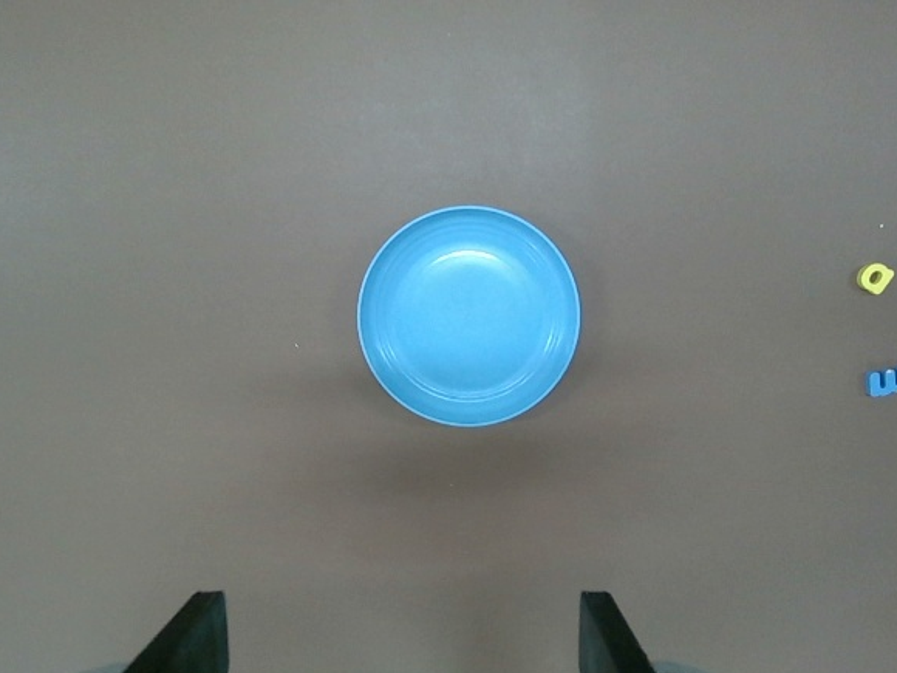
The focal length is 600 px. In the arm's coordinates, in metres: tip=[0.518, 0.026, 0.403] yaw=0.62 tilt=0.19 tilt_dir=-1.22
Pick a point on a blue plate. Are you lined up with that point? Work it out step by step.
Blue plate: at (469, 317)
Spot straight below the gripper: (453, 329)
Error right in the image ≈ 0.015 m
Error up in the image ≈ 0.010 m
Image right, in the arm's axes = (cos(yaw), sin(yaw)) = (cos(0.62), sin(0.62)) = (0.814, 0.581)
Image up, in the arm's axes = (-sin(yaw), cos(yaw)) = (-0.581, 0.814)
Move = error right × image right + error up × image up = 0.015 × (0.814, 0.581) + 0.010 × (-0.581, 0.814) = (0.006, 0.017) m
Goal = tip + move = (0.518, 0.026) + (0.006, 0.017) = (0.524, 0.043) m
Length of the move = √(0.006² + 0.017²) = 0.018 m
Lined up (within 0.02 m)? 0.018 < 0.02, so yes
